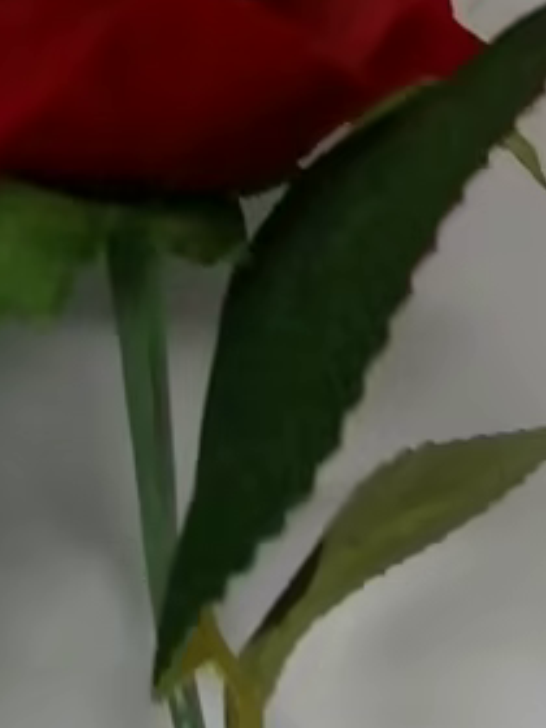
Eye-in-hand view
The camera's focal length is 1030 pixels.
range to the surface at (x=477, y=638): 6 in
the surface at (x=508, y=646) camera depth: 6 in
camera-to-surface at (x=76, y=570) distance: 6 in
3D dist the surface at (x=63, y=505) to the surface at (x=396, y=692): 2 in
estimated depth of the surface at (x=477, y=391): 6 in
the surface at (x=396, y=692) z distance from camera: 6 in
